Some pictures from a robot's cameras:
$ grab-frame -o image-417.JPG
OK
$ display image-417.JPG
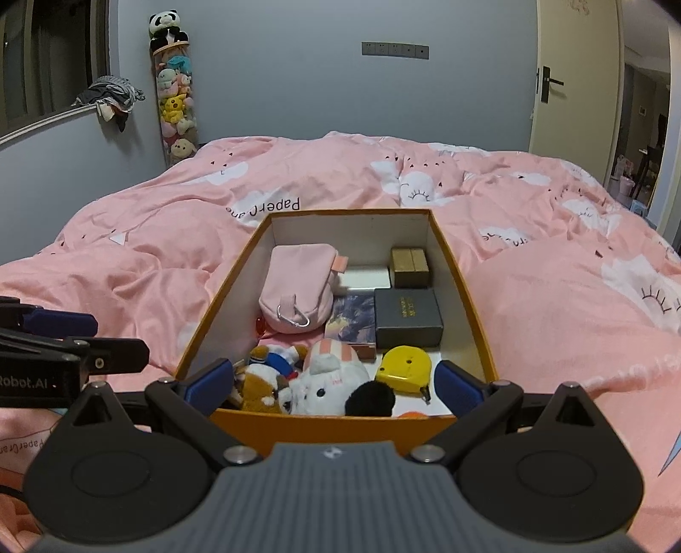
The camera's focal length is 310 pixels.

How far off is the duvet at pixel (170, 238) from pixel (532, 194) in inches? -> 34.6 inches
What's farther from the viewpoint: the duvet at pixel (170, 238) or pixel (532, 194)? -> pixel (532, 194)
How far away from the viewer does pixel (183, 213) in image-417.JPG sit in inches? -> 21.9 inches
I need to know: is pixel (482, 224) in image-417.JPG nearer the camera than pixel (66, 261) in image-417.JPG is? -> no
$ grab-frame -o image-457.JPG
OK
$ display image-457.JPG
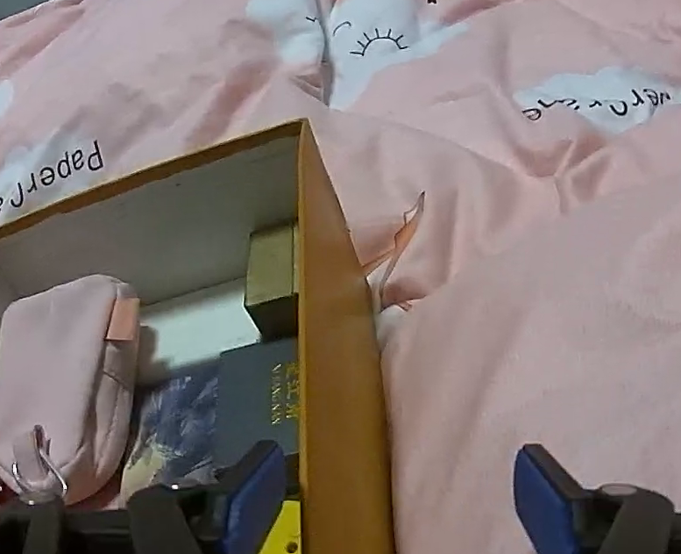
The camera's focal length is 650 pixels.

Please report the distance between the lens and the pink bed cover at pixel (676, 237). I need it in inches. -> 8.8 inches
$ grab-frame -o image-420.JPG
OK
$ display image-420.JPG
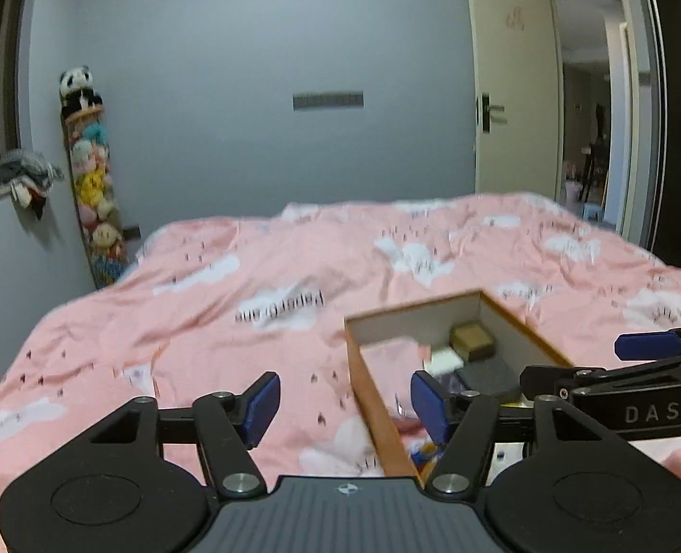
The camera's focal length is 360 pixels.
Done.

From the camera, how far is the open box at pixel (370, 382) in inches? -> 14.4 inches
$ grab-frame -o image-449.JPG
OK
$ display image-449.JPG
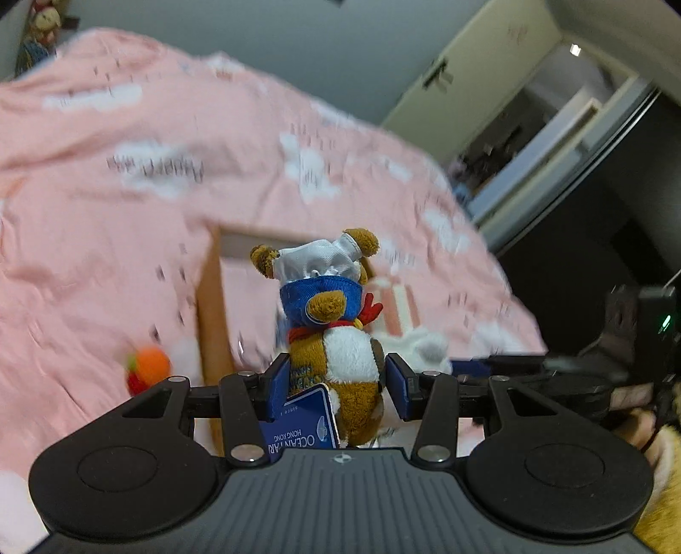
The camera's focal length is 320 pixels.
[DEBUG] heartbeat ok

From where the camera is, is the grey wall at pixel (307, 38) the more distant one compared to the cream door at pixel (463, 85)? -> no
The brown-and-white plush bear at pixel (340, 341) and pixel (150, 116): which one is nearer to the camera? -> the brown-and-white plush bear at pixel (340, 341)
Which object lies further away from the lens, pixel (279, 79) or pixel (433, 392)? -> pixel (279, 79)
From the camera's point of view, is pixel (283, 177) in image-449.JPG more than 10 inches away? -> yes
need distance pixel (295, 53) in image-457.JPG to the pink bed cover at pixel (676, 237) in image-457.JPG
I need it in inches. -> 16.5 inches
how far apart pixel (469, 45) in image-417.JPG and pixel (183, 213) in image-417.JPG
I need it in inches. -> 78.7 inches
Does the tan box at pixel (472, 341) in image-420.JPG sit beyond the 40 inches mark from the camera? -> no
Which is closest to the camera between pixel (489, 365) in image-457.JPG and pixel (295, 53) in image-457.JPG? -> pixel (489, 365) in image-457.JPG
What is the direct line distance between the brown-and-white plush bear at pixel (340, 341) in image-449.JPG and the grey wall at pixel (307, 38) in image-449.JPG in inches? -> 79.7 inches
